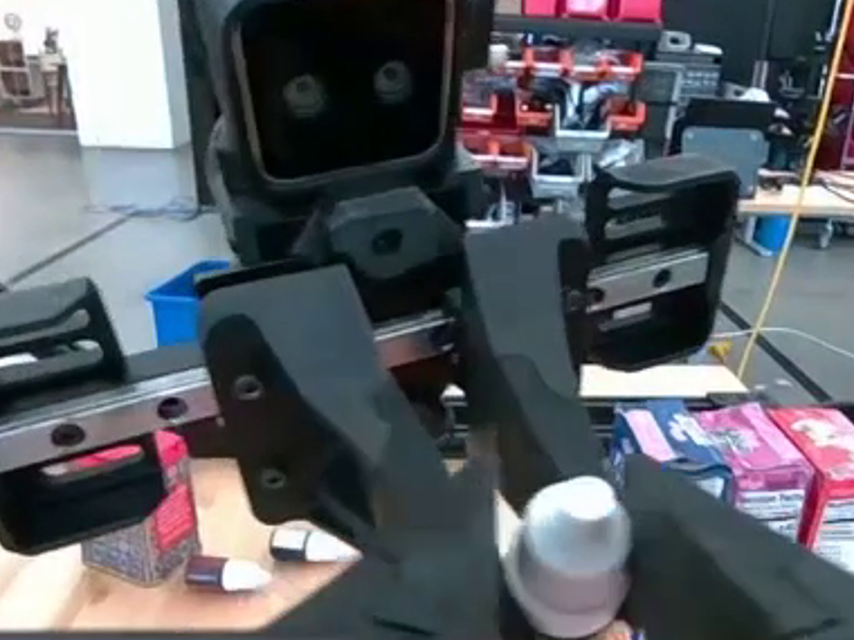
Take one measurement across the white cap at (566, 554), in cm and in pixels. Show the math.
Real span ≈ 2.2 cm
Opposite edges: (559, 636), (574, 479)
Span in pixels = √((574 - 559)² + (636 - 479)²) = 158 px
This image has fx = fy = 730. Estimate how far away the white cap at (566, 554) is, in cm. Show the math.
Depth = focal length × real span / span in pixels = 730 × 2.2 / 158 = 10.2 cm
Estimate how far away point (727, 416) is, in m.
0.406
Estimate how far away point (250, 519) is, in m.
0.496
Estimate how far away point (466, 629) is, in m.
0.070
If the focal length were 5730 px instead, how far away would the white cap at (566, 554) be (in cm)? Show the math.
Depth = focal length × real span / span in pixels = 5730 × 2.2 / 158 = 79.8 cm
